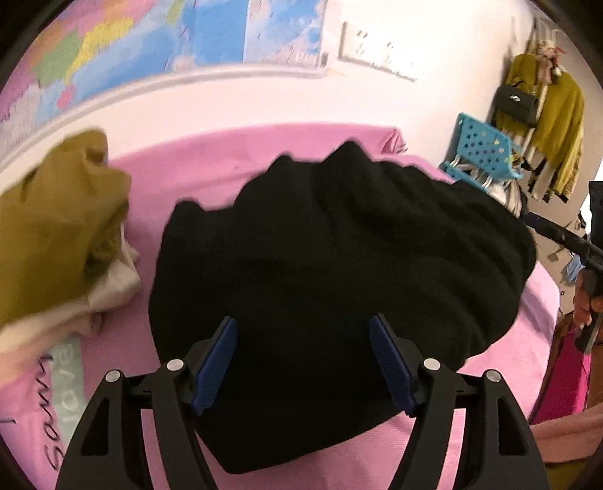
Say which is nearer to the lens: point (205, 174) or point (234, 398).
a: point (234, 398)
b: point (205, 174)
a
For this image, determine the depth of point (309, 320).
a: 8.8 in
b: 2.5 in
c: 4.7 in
c
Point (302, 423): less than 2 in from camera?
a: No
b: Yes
a
